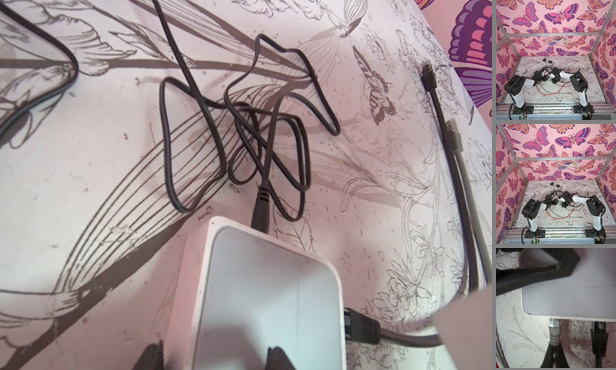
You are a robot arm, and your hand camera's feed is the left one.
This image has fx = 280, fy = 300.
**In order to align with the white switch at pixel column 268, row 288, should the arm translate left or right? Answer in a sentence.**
Pretty sure it's right.

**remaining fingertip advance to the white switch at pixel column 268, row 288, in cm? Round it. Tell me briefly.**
Roughly 2 cm ahead of the tips.

